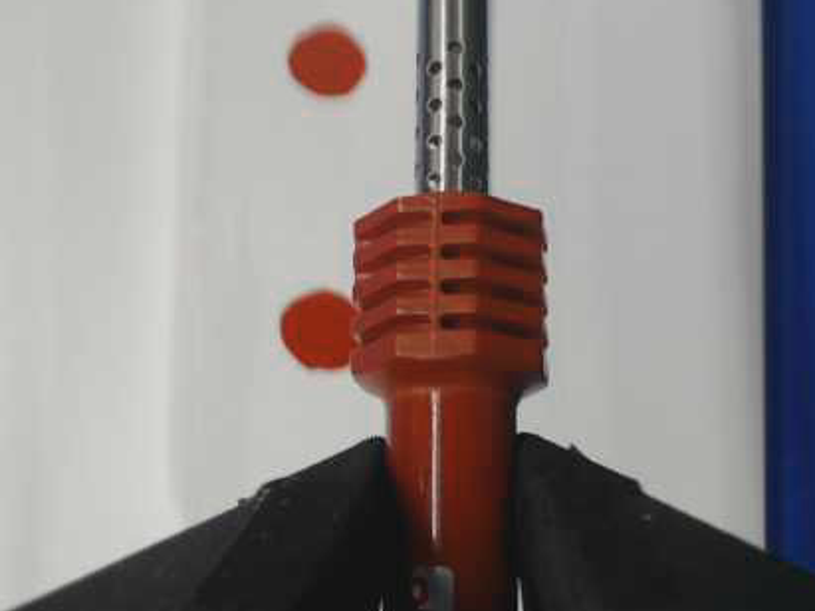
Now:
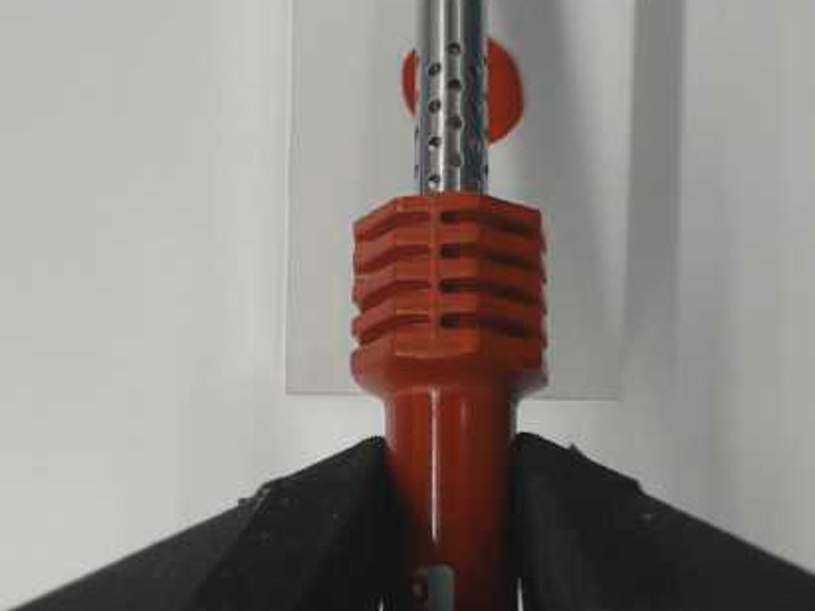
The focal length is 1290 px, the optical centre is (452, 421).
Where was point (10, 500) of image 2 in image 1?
out of view
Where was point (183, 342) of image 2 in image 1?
[146, 523]
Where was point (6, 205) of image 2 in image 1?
[15, 421]
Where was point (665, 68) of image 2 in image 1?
hidden
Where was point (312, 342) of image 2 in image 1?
hidden
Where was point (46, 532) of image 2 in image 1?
out of view
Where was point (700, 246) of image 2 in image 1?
hidden
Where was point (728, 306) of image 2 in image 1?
hidden
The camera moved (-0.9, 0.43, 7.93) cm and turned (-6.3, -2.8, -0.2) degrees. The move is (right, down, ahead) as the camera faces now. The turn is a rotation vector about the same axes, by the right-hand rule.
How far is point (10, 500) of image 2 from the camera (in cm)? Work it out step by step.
Same point in image 1: out of view, so can't triangulate
Estimated depth ≈ 23.2 cm
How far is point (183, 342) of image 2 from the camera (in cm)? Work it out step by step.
Same point in image 1: (146, 523)
Lens distortion: small
With the camera's turn undone = (146, 523) rotated by (6.3, 2.8, 0.2) degrees = (213, 380)
Shift in y = 380 - 342 = 38 px
Pixels from centre = 380 - 421 = -41 px
Depth = (focal length · move down - pixels from centre · move ahead) / shift = (1290 · 0.43 - (-41) · 7.93) / 38 = (554.7 - (-325.13)) / 38 = 879.83 / 38 = 23.2 cm
